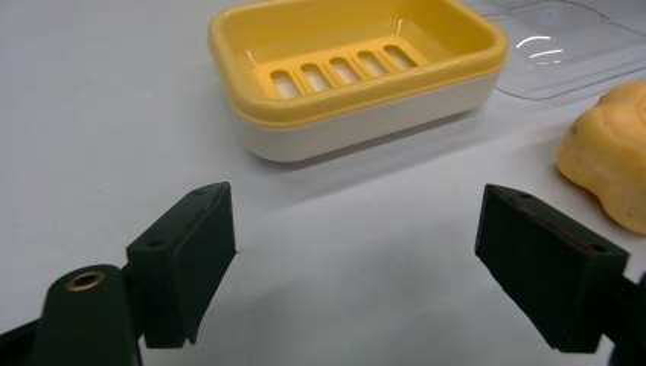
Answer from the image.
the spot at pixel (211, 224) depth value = 8.1 cm
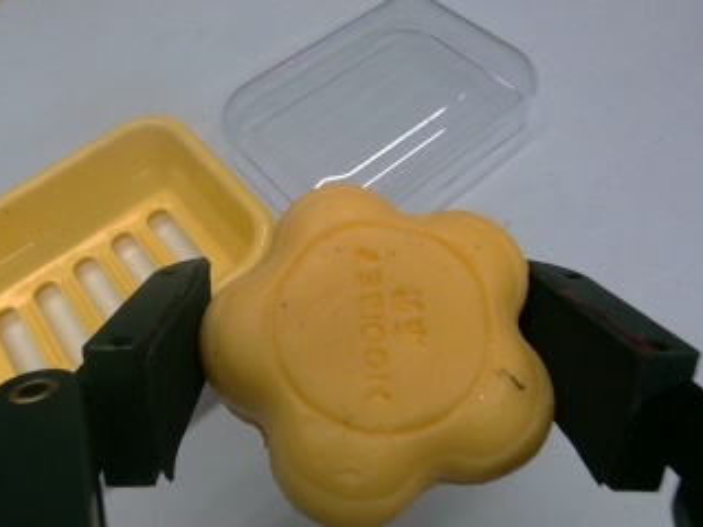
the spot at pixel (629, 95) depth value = 23.7 cm
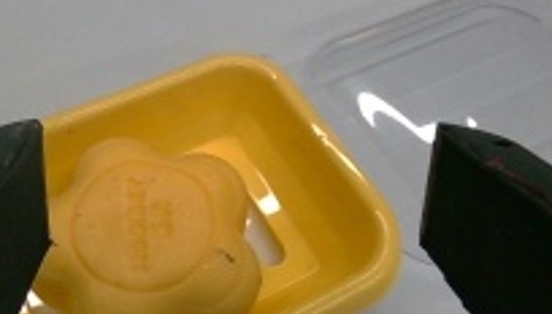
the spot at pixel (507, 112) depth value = 25.5 cm
